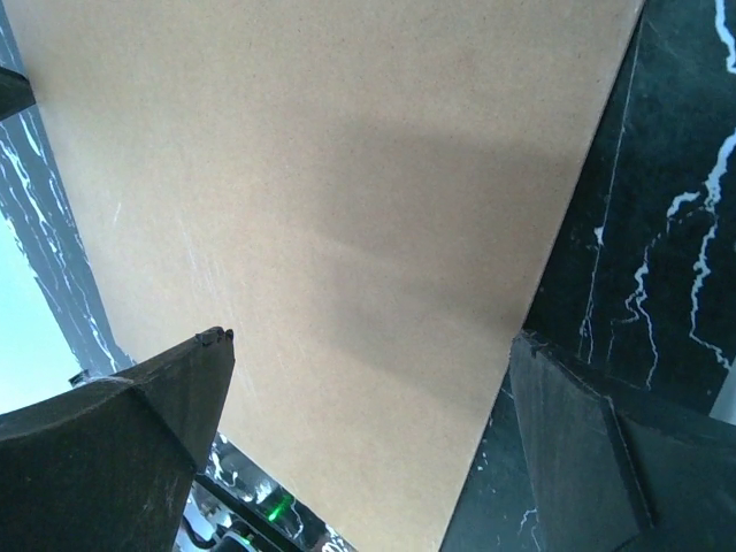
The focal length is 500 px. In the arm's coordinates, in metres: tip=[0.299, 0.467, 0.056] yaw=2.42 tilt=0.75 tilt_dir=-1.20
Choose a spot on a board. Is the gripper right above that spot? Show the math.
Board: at (343, 230)
Spot straight below the gripper: (428, 294)
Error right in the image: about -0.037 m
Error up in the image: about 0.014 m
Image right, in the arm's axes = (cos(yaw), sin(yaw)) = (cos(2.42), sin(2.42)) = (-0.751, 0.661)
Image up, in the arm's axes = (-sin(yaw), cos(yaw)) = (-0.661, -0.751)
Move = error right * image right + error up * image up = -0.037 * (-0.751, 0.661) + 0.014 * (-0.661, -0.751) = (0.019, -0.035) m
New position = tip + move = (0.299, 0.467) + (0.019, -0.035) = (0.318, 0.432) m
Length of the move = sqrt(0.019^2 + (-0.035)^2) = 0.040 m
Lined up (within 0.02 m)? 0.040 >= 0.02, so no
